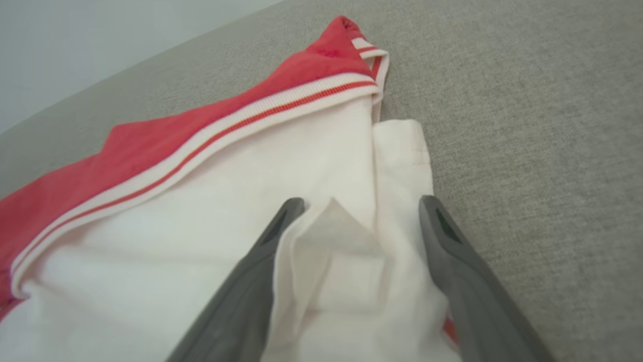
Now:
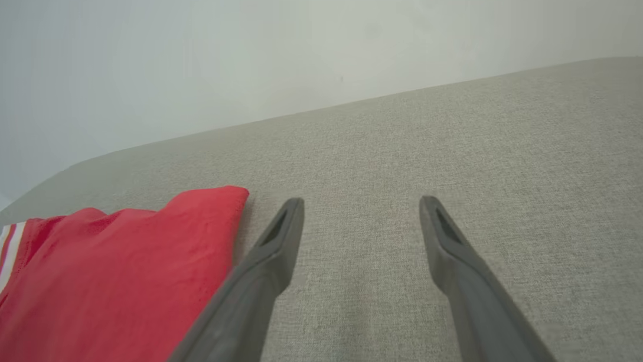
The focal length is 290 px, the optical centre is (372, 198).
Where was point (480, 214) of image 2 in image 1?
[427, 142]
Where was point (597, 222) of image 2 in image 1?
[625, 130]
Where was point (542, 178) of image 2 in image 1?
[530, 66]
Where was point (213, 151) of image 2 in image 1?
[99, 103]
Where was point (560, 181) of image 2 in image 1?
[559, 65]
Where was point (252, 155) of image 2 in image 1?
[137, 100]
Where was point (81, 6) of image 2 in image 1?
out of view
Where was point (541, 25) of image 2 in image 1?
out of view
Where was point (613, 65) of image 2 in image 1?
out of view
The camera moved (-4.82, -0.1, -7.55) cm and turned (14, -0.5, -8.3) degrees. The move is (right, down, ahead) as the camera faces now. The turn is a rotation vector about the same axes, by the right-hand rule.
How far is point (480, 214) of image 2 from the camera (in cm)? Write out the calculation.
Match in image 1: (427, 142)
Lens distortion: small
With the camera's turn undone = (427, 142) rotated by (-14, 0.5, 8.3) degrees = (431, 222)
Parallax in x = 431 - 480 = -49 px
Pixels from centre = 431 - 372 = 59 px
Depth = (focal length * move right - pixels from centre * move ahead) / parallax = (290 * (-4.82) - 59 * (-7.55)) / (-49) = (-1397.8 - (-445.45)) / (-49) = -952.35 / (-49) = 19.4 cm
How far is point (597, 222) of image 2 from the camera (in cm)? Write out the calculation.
Match in image 1: (625, 130)
Lens distortion: small
With the camera's turn undone = (625, 130) rotated by (-14, 0.5, 8.3) degrees = (629, 239)
Parallax in x = 629 - 597 = 32 px
Pixels from centre = 629 - 372 = 257 px
Depth = (focal length * move right - pixels from centre * move ahead) / parallax = (290 * (-4.82) - 257 * (-7.55)) / 32 = (-1397.8 - (-1940.35)) / 32 = 542.55 / 32 = 17.0 cm
